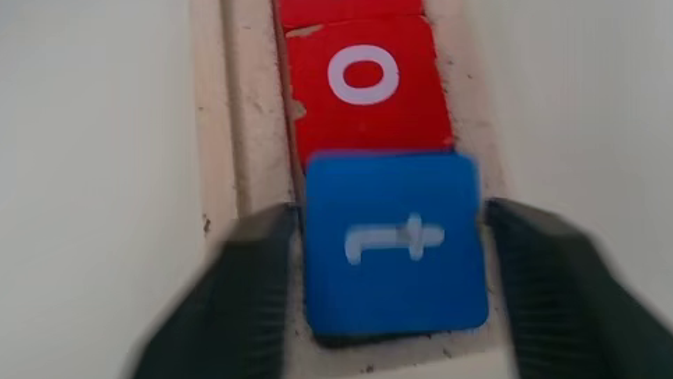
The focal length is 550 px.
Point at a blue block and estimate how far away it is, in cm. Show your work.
Location: (393, 247)
Edge pixels: (393, 156), (397, 331)
Size in pixels = √((397 - 393)² + (331 - 156)²) = 175 px
Physical size ≈ 2.9 cm
Distance = focal length × physical size / size in pixels = 550 × 2.9 / 175 = 9.1 cm
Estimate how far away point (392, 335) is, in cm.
10.1
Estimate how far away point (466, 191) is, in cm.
9.6
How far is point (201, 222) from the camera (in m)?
0.120
